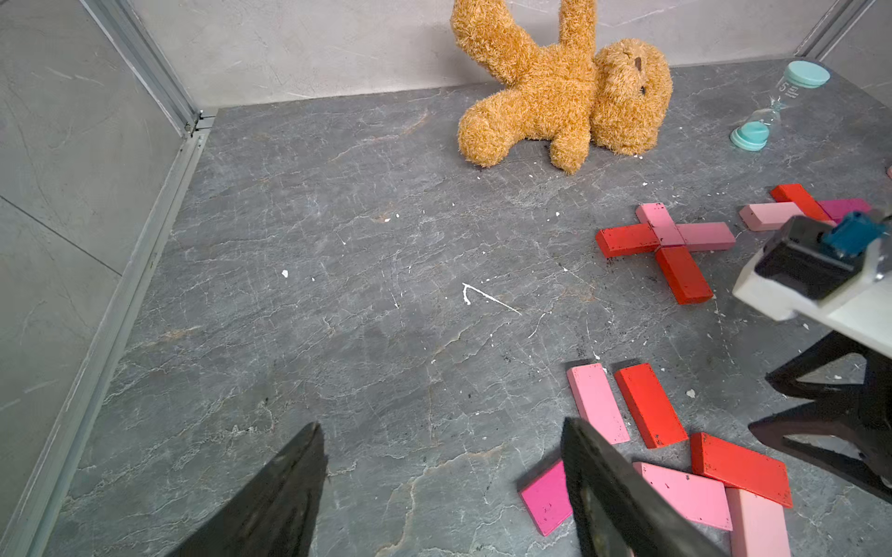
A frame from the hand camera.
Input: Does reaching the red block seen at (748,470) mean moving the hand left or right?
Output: Pretty sure it's right.
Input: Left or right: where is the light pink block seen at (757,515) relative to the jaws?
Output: Going by the photo, right.
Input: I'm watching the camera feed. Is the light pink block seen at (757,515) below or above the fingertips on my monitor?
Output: The light pink block seen at (757,515) appears below the fingertips in the frame.
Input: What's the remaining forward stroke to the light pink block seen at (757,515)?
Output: 6.4 centimeters ahead.
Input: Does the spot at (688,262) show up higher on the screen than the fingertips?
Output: Yes.
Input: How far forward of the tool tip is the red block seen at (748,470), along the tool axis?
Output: Roughly 8.6 centimeters.
